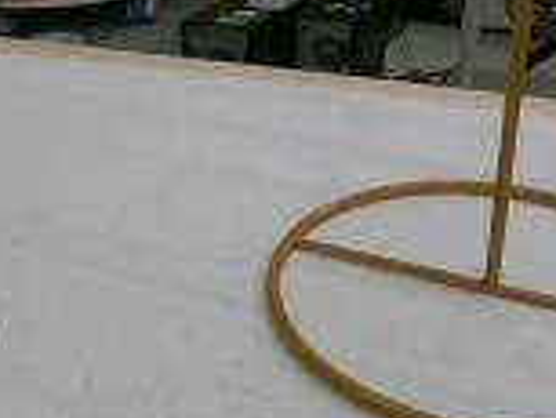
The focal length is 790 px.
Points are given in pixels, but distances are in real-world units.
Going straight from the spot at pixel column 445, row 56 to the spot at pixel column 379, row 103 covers 85.8 inches.
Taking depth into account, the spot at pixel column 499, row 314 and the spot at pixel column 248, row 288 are 3.5 inches apart.
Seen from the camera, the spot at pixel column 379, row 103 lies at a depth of 18.1 inches.
